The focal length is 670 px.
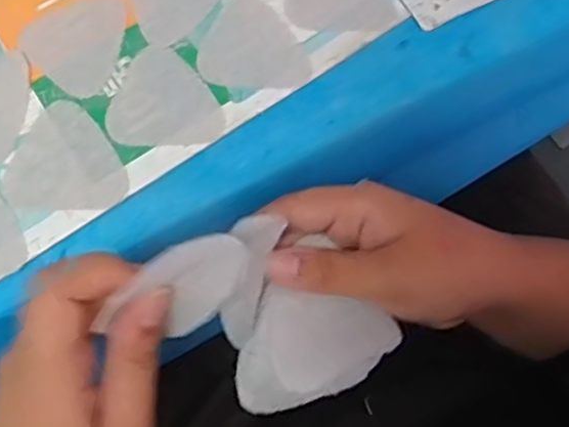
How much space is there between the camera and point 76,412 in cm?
24.0

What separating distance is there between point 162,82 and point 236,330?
0.461 feet

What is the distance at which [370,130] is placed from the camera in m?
0.360

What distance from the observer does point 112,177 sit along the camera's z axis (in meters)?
0.342

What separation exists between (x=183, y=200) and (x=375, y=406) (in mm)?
162

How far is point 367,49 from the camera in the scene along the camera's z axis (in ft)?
1.217

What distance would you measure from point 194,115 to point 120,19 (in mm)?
76

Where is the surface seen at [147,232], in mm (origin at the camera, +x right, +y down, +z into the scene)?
(-69, 9, 338)

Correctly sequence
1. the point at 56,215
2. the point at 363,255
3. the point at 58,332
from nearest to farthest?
the point at 58,332 → the point at 363,255 → the point at 56,215

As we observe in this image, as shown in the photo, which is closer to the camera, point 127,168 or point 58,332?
point 58,332

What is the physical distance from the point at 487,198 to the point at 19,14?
0.337m

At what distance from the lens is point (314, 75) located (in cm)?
36.5

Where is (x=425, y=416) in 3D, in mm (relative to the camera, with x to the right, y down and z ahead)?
(73, 104, 366)

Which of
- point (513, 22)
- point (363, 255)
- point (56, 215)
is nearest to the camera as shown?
point (363, 255)

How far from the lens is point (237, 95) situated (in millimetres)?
358

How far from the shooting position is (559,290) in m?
0.320

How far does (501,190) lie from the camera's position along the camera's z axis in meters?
0.505

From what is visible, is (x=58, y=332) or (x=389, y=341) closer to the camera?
(x=58, y=332)

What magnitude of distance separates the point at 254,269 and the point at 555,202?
1.068ft

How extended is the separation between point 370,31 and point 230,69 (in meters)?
0.084

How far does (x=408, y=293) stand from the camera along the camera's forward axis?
0.297 meters

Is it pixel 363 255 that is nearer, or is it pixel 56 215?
pixel 363 255

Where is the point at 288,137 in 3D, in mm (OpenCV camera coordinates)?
(2, -41, 356)
